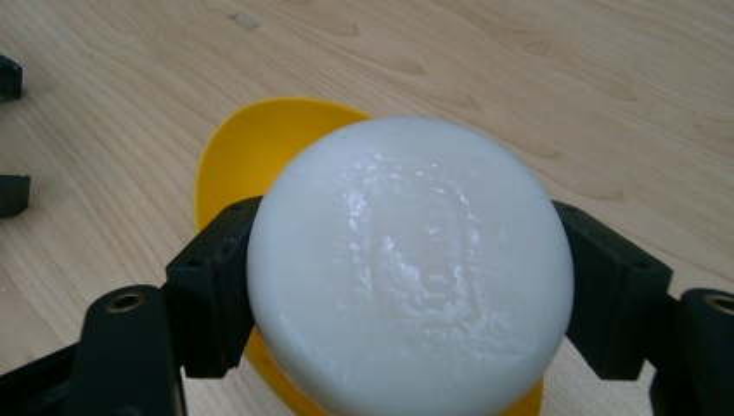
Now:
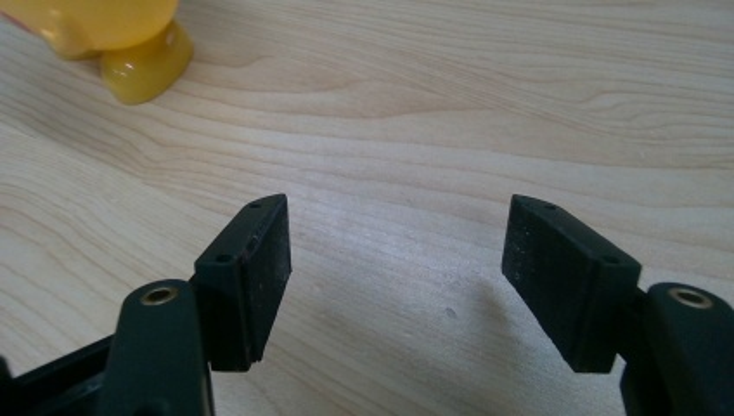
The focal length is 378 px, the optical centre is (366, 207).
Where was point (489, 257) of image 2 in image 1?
out of view
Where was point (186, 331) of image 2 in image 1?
on the gripper
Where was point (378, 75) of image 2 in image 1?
out of view
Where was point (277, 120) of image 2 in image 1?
out of view
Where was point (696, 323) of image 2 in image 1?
on the gripper
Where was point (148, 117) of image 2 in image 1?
out of view
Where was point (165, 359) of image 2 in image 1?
on the gripper
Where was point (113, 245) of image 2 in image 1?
out of view
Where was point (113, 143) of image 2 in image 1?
out of view
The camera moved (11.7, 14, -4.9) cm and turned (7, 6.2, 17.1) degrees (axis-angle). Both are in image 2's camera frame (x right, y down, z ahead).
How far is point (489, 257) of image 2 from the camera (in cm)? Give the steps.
Match in image 1: out of view, so can't triangulate
Depth ≈ 12.1 cm
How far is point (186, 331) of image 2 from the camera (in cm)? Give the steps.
Match in image 1: it moves with the camera, so can't triangulate
Depth ≈ 5.7 cm
